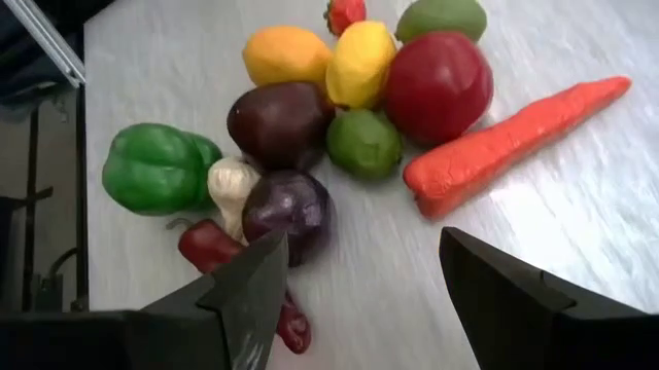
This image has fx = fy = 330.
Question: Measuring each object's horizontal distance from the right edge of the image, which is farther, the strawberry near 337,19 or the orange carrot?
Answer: The strawberry

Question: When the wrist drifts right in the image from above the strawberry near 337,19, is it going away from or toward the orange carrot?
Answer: Toward

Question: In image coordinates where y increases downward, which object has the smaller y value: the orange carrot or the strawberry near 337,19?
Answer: The strawberry

